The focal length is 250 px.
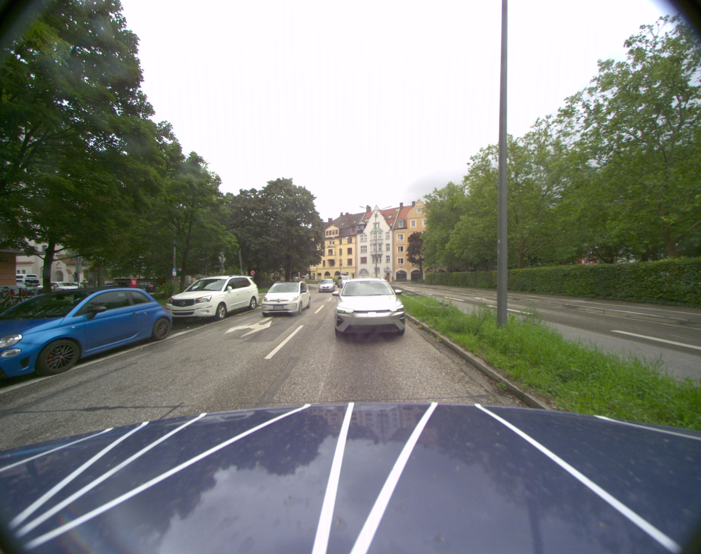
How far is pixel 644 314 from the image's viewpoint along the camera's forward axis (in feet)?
30.8

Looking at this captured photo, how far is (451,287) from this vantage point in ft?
96.9

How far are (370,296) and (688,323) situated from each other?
10104 millimetres

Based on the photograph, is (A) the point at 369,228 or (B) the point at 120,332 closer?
(B) the point at 120,332

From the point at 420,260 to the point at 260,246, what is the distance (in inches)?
1748

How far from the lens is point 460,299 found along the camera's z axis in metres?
17.7

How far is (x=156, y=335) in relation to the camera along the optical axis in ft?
21.2

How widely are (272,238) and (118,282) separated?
3000 centimetres

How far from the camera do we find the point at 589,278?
1390cm

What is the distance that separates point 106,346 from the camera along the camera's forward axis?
16.9 feet

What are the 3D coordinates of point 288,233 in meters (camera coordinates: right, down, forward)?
(-9.01, -6.64, 35.27)

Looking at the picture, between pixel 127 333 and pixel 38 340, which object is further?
pixel 127 333

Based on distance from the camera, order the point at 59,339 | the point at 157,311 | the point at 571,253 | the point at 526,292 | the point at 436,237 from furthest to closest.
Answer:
1. the point at 571,253
2. the point at 436,237
3. the point at 526,292
4. the point at 157,311
5. the point at 59,339

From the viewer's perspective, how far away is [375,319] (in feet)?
18.0

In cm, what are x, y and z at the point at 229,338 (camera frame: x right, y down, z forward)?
(-360, 172, 726)

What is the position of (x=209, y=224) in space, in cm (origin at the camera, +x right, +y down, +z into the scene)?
(-955, -370, 1648)

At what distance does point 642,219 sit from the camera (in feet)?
42.4

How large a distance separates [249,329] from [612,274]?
57.3 feet

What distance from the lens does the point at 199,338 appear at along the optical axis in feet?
23.8

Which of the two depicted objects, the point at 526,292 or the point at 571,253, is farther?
the point at 571,253

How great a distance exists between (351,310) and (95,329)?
5.22 metres

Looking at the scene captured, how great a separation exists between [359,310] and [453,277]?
29.9m

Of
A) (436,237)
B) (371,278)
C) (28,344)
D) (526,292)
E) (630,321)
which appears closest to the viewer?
(28,344)
